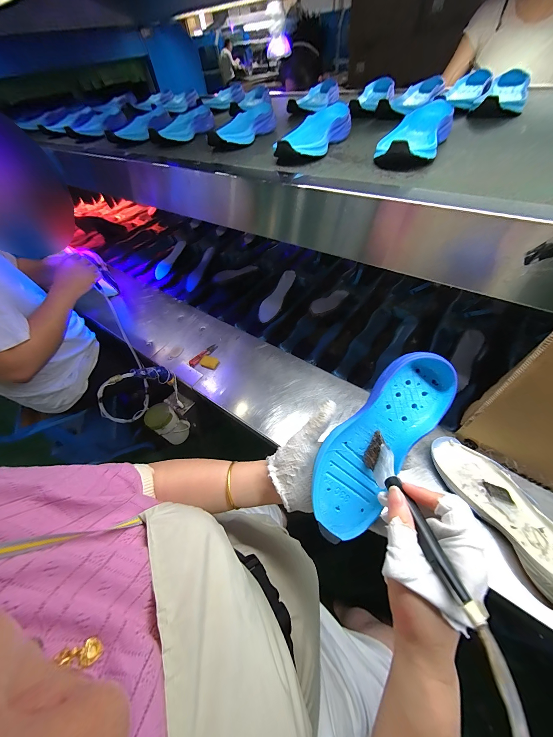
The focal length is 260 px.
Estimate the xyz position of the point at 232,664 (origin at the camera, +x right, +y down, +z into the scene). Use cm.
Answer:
(-3.2, 21.2, 18.4)

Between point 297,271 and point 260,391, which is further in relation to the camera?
point 297,271

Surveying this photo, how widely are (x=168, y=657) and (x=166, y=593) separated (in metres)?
0.036

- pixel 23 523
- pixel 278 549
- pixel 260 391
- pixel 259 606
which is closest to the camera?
pixel 23 523

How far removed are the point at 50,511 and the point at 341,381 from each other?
1.935 ft

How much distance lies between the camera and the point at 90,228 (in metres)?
1.469

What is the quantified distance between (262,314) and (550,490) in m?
0.831

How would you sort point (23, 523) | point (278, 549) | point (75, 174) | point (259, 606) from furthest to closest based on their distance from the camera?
point (75, 174) → point (278, 549) → point (259, 606) → point (23, 523)

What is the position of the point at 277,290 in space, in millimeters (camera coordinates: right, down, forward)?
(5, -284, 930)

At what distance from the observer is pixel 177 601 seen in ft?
0.645

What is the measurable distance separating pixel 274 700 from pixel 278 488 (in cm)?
16.2

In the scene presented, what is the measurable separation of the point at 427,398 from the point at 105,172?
923 millimetres

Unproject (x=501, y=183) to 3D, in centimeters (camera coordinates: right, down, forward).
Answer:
(31.6, -26.0, 36.1)

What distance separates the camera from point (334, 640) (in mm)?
491

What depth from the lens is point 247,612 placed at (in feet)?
0.732

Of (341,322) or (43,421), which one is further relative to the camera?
(43,421)

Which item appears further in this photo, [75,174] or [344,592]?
[344,592]

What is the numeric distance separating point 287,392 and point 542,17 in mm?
1471

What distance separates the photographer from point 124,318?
93.9 cm

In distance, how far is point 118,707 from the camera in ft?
0.220

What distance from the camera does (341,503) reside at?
0.298 meters

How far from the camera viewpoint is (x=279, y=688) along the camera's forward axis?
0.192m

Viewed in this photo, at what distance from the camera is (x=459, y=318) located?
33.15 inches
